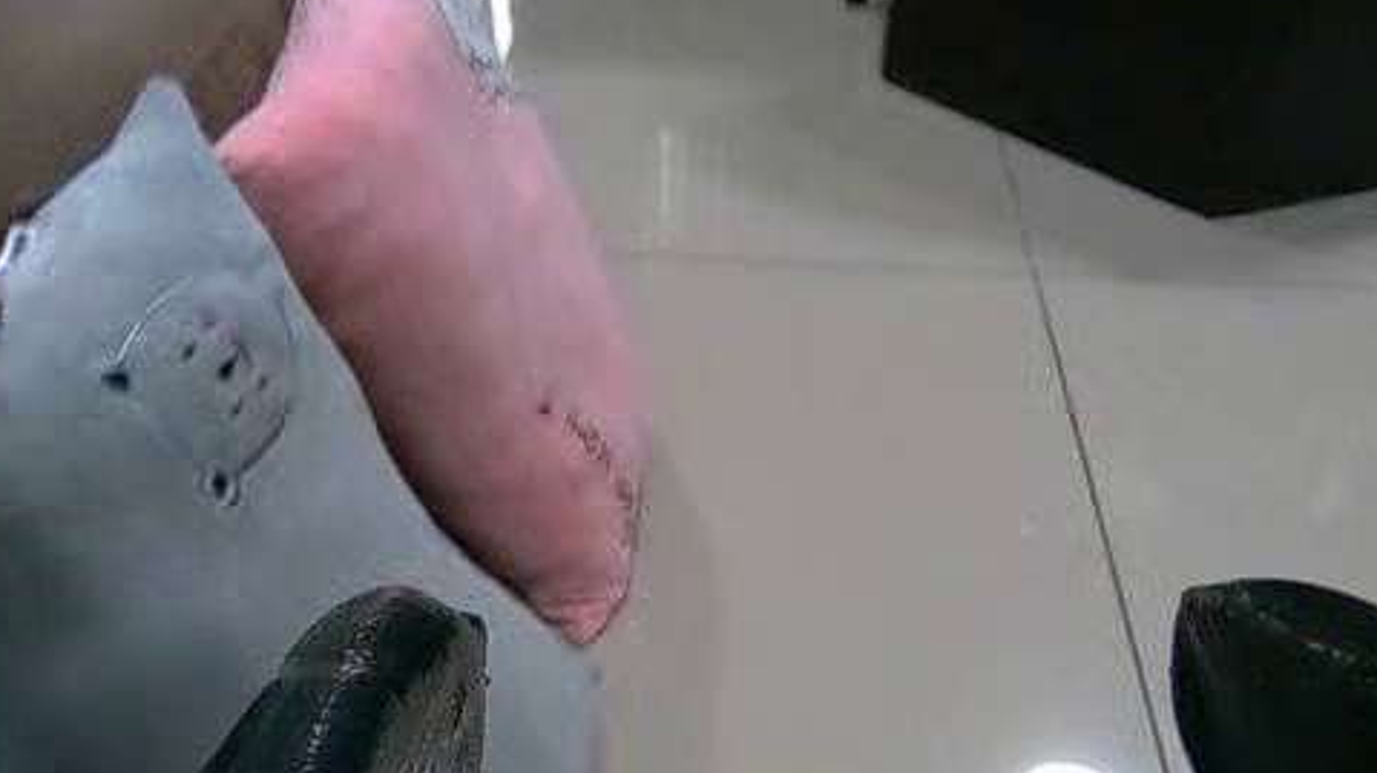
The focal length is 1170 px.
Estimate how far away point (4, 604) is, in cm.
35.2
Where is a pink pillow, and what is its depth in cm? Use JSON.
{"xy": [444, 265], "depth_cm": 53.3}
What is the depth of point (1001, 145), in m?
1.110
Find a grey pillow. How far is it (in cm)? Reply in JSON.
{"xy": [87, 524], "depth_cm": 36.5}
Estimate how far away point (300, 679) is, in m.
0.080
